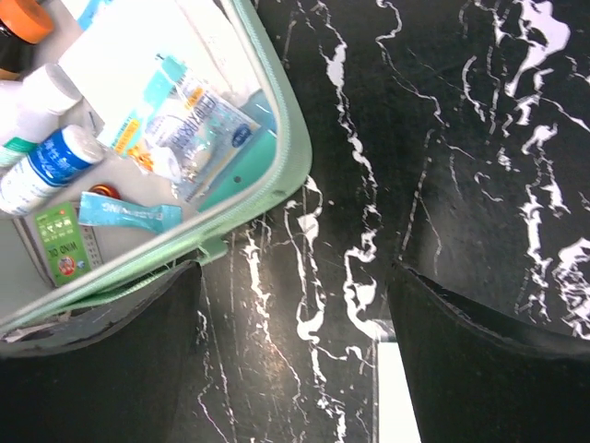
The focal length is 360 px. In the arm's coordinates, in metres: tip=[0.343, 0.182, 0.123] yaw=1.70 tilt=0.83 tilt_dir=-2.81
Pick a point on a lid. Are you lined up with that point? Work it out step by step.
Lid: pixel (50, 88)
Where the gripper would land, going straight down: (331, 243)
Offset right in the picture ≈ -0.180 m
Offset up in the picture ≈ 0.108 m
Picture right, in the arm's axes = (cos(yaw), sin(yaw)) = (cos(1.70), sin(1.70)) = (-0.129, 0.992)
Picture up, in the arm's axes = (-sin(yaw), cos(yaw)) = (-0.992, -0.129)
Move = offset right × picture right + offset up × picture up = -0.180 × (-0.129, 0.992) + 0.108 × (-0.992, -0.129) = (-0.084, -0.192) m
Goal = tip + move = (0.343, 0.182) + (-0.084, -0.192) = (0.259, -0.010) m
Distance to move = √((-0.084)² + (-0.192)²) = 0.210 m
Lined up (within 0.02 m)? 0.210 ≥ 0.02, so no
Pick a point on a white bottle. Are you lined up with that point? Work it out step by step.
White bottle: pixel (70, 151)
Where the gripper would land, going straight down: (331, 243)
Offset right in the picture ≈ -0.173 m
Offset up in the picture ≈ 0.067 m
Picture right, in the arm's axes = (cos(yaw), sin(yaw)) = (cos(1.70), sin(1.70)) = (-0.129, 0.992)
Picture up, in the arm's axes = (-sin(yaw), cos(yaw)) = (-0.992, -0.129)
Move = offset right × picture right + offset up × picture up = -0.173 × (-0.129, 0.992) + 0.067 × (-0.992, -0.129) = (-0.044, -0.180) m
Goal = tip + move = (0.343, 0.182) + (-0.044, -0.180) = (0.299, 0.002) m
Distance to move = √((-0.044)² + (-0.180)²) = 0.185 m
Lined up (within 0.02 m)? 0.185 ≥ 0.02, so no
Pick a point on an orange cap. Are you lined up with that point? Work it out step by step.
Orange cap: pixel (25, 17)
Where the gripper would land, going straight down: (331, 243)
Offset right in the picture ≈ -0.196 m
Offset up in the picture ≈ 0.155 m
Picture right, in the arm's axes = (cos(yaw), sin(yaw)) = (cos(1.70), sin(1.70)) = (-0.129, 0.992)
Picture up, in the arm's axes = (-sin(yaw), cos(yaw)) = (-0.992, -0.129)
Move = offset right × picture right + offset up × picture up = -0.196 × (-0.129, 0.992) + 0.155 × (-0.992, -0.129) = (-0.128, -0.214) m
Goal = tip + move = (0.343, 0.182) + (-0.128, -0.214) = (0.215, -0.032) m
Distance to move = √((-0.128)² + (-0.214)²) = 0.249 m
Lined up (within 0.02 m)? 0.249 ≥ 0.02, so no
